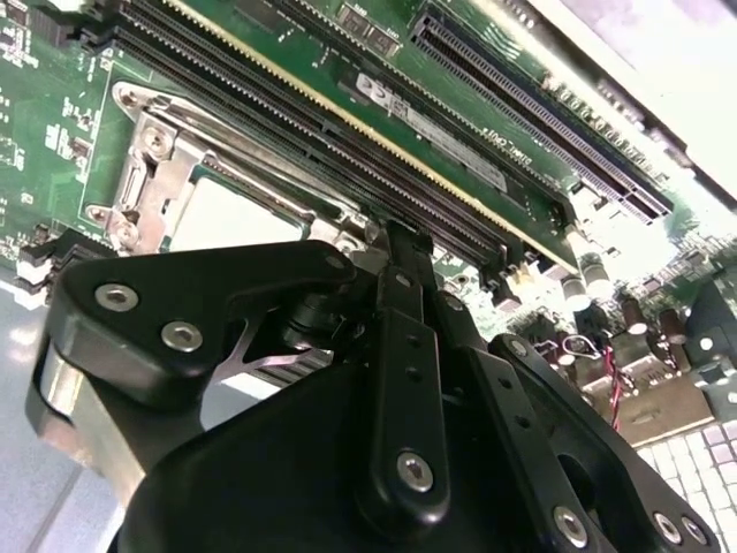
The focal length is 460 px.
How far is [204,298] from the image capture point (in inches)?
3.19

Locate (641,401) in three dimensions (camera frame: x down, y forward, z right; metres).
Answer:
(0.050, 0.176, 0.107)

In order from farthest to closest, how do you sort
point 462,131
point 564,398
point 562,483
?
point 462,131 > point 564,398 > point 562,483

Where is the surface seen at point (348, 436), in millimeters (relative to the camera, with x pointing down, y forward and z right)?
(26, 73, -3)

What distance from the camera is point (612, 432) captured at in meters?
0.097

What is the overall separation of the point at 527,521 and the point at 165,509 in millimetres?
48

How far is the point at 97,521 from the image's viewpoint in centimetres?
17.2

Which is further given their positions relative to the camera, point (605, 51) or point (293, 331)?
point (293, 331)

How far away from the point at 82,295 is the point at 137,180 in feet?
0.310

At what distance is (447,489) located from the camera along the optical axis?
0.207 ft

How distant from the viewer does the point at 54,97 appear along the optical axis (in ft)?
0.460

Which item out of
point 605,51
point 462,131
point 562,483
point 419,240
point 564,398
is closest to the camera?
point 605,51

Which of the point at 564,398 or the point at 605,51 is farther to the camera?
the point at 564,398

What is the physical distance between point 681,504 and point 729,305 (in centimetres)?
9.6

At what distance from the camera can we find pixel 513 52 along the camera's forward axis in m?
0.114

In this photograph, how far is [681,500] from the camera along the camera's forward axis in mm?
84

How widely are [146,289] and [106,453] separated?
0.085ft

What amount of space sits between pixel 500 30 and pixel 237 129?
0.078 metres

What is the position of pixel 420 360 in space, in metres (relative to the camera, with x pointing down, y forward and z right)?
(0.016, 0.087, 0.010)

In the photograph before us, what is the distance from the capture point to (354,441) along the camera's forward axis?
72 mm

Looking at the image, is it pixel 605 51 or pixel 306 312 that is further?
pixel 306 312

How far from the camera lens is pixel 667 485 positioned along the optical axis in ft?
0.284

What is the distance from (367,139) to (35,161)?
120mm
